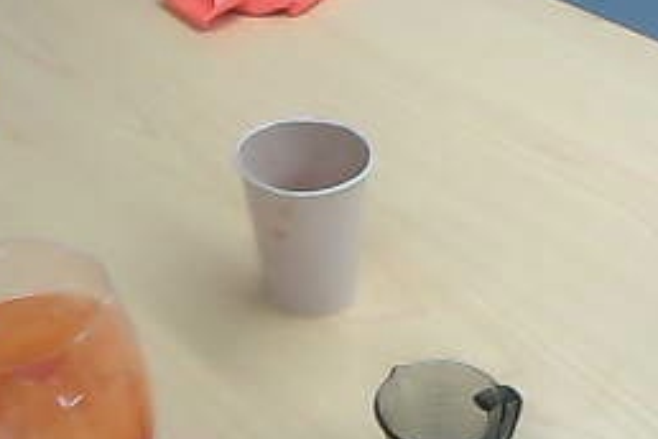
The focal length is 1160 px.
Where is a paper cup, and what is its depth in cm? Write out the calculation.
Pixel: (304, 169)
Edges: (304, 118), (304, 312)
Size in the image = 312 − 118 = 194 px
Real size ≈ 10.9 cm
Distance from the camera = focal length × real size ÷ size in the image = 1160 × 10.9 ÷ 194 = 65.2 cm
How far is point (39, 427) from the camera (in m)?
0.351
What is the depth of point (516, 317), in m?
0.662
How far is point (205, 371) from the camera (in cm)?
62.2
